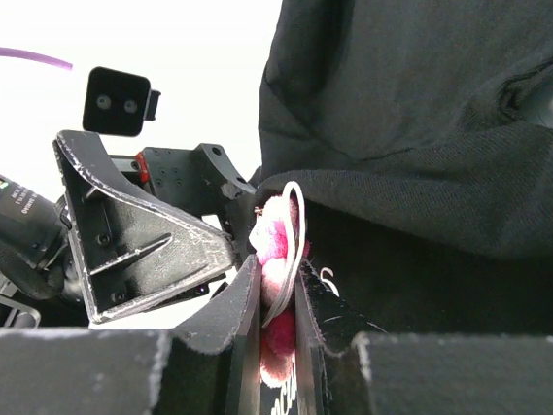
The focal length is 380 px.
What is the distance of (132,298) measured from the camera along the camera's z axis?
7.15 inches

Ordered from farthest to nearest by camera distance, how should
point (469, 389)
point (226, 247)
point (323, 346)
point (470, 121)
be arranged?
point (226, 247), point (470, 121), point (323, 346), point (469, 389)

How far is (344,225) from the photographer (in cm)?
17.6

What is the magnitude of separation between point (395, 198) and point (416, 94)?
0.198ft

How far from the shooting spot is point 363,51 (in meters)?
0.204

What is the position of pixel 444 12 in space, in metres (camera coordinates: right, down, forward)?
(0.066, -0.076, 0.148)

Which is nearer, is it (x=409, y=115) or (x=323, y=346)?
(x=323, y=346)

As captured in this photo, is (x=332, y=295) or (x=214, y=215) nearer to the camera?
(x=332, y=295)

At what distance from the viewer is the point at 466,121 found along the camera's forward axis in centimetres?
13.2

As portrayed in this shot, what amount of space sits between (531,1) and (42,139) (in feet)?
1.984

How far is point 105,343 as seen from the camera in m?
0.034

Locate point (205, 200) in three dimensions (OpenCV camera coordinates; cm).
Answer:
(-4.7, -0.4, 25.3)

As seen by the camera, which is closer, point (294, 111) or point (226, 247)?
point (226, 247)

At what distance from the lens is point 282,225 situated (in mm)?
142

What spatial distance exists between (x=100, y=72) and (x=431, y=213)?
8.46 inches

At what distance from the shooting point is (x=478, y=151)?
11.3cm

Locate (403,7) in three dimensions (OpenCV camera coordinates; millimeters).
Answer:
(58, -92, 175)

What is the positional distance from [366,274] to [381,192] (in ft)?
0.172

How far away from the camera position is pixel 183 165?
254mm

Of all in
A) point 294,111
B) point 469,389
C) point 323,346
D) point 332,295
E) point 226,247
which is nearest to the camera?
point 469,389

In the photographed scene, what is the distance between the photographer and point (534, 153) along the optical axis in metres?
0.102

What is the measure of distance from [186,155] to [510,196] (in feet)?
0.672
